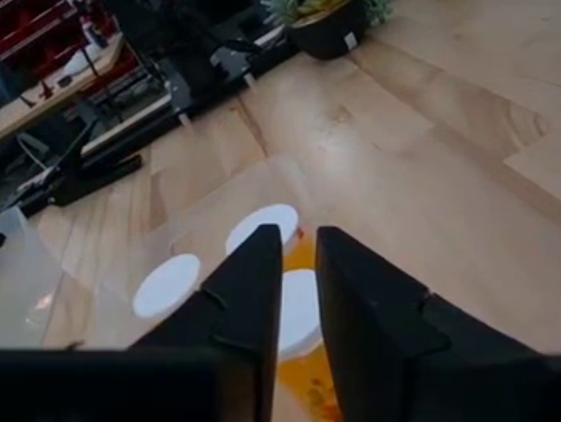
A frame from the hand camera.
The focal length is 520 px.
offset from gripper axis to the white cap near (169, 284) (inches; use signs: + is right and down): [-2.4, 4.2]
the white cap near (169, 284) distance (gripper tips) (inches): 7.8
